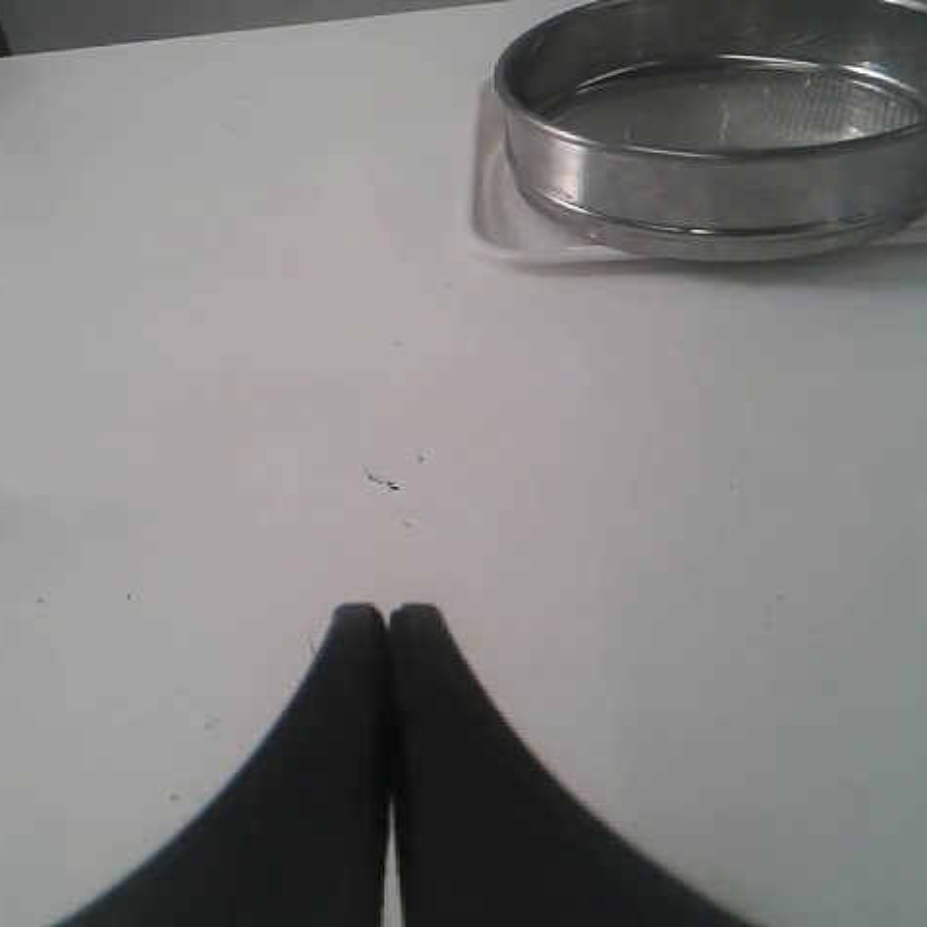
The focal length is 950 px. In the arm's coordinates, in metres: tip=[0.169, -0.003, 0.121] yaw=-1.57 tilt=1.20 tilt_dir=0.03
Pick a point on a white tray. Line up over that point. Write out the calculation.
White tray: at (510, 230)
Where the gripper would land: below the image
Error right in the image ≈ 0.053 m
Error up in the image ≈ 0.313 m
Image right, in the arm's axes = (cos(yaw), sin(yaw)) = (cos(-1.57), sin(-1.57)) = (0.001, -1.000)
Image up, in the arm's axes = (-sin(yaw), cos(yaw)) = (1.000, 0.001)
Move = error right × image right + error up × image up = 0.053 × (0.001, -1.000) + 0.313 × (1.000, 0.001) = (0.313, -0.053) m
Target = tip + move = (0.169, -0.003) + (0.313, -0.053) = (0.482, -0.056) m
Distance to move = √(0.313² + (-0.053)²) = 0.317 m
Lined up before moving (within 0.02 m)? 0.317 ≥ 0.02, so no
